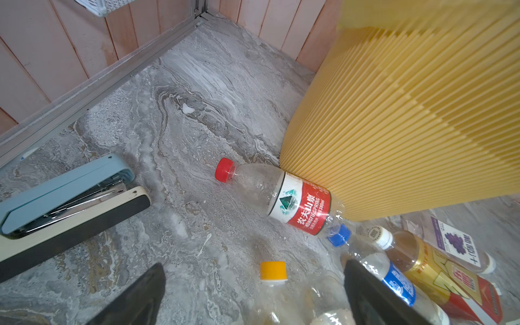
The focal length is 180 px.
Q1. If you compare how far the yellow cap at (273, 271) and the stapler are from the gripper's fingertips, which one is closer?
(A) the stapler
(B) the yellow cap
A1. B

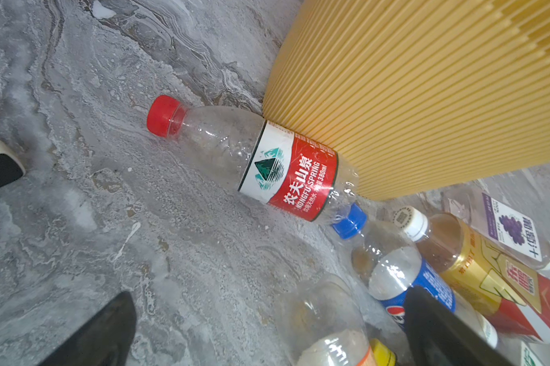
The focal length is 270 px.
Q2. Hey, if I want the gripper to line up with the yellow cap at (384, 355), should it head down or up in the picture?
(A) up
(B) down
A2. B

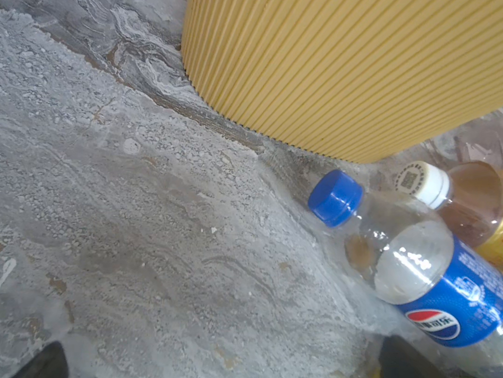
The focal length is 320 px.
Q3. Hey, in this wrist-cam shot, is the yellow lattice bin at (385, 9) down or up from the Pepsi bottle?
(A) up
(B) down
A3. A

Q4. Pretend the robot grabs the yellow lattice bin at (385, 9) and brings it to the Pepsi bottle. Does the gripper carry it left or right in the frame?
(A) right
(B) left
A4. A

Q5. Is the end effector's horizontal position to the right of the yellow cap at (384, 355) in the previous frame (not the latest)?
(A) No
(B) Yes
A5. A

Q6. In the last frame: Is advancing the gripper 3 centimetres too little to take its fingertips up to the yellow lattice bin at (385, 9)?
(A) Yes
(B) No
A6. A

